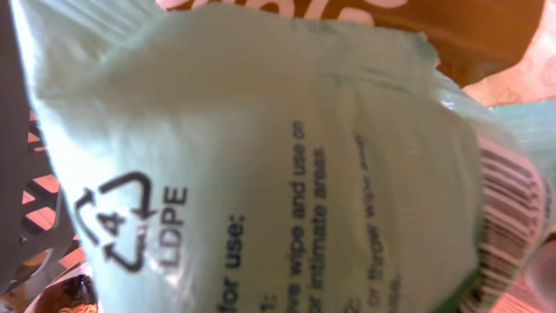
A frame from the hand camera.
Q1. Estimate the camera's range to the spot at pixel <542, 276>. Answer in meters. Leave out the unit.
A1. 0.234

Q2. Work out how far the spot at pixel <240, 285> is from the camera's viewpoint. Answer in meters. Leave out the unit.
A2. 0.062

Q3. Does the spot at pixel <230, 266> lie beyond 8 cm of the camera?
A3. no

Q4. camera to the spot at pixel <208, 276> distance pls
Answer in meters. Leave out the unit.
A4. 0.061

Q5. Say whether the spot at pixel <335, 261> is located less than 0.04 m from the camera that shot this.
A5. no

